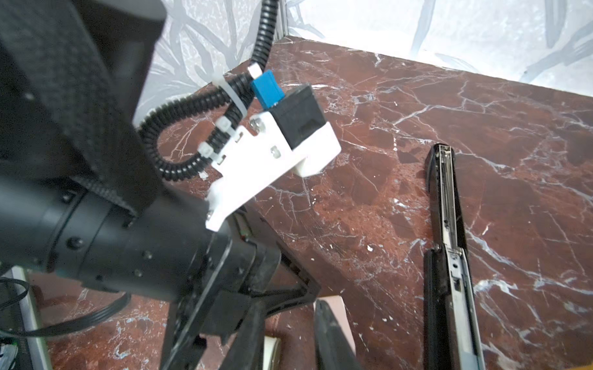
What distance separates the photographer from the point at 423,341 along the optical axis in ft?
0.644

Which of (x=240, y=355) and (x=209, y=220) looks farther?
(x=209, y=220)

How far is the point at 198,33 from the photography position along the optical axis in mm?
517

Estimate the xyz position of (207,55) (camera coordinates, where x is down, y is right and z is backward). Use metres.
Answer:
(-0.312, -0.231, -0.554)

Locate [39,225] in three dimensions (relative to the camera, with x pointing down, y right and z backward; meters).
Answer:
(0.015, -0.101, -0.081)

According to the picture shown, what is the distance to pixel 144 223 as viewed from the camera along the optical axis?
0.099 metres

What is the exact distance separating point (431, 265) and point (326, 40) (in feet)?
2.009

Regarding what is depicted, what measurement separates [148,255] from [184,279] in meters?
0.021

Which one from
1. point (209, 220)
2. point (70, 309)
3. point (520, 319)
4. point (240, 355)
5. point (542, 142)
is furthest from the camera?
point (542, 142)

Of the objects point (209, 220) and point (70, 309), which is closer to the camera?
point (209, 220)

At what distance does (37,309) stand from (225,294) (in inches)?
12.30

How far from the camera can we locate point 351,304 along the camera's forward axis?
218mm

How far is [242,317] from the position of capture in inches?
4.59

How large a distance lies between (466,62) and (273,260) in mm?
575

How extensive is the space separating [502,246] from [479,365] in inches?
5.18

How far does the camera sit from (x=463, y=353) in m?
0.165

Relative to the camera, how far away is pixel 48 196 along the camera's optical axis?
3.28 inches

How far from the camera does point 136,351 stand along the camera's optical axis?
20.8cm

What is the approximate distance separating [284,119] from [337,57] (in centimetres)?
49.4

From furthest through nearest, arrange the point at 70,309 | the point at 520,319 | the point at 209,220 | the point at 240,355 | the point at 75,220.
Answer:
the point at 70,309 > the point at 520,319 > the point at 209,220 > the point at 75,220 > the point at 240,355

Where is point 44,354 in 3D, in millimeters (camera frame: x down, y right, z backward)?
(161, -255, -210)

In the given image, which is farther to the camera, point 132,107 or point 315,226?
point 315,226

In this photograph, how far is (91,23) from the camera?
0.054 metres
